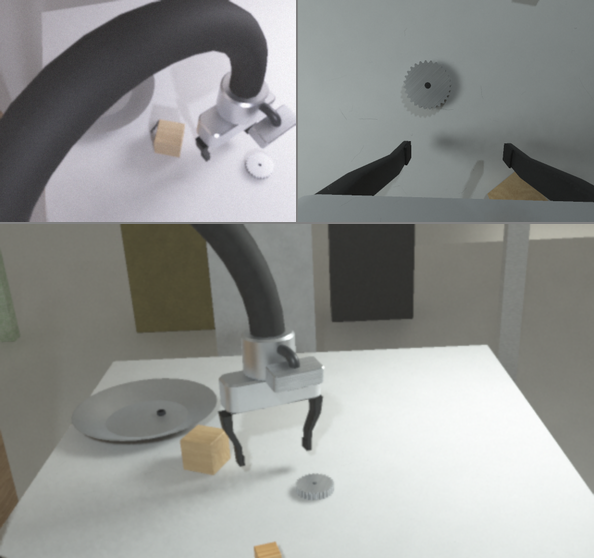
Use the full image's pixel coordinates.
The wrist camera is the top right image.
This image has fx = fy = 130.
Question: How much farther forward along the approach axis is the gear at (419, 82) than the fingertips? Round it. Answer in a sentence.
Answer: Along the gripper's pointing direction, the gear at (419, 82) lies ahead of the fingertips by 0.02 m.

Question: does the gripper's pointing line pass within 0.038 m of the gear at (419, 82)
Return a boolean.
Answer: false

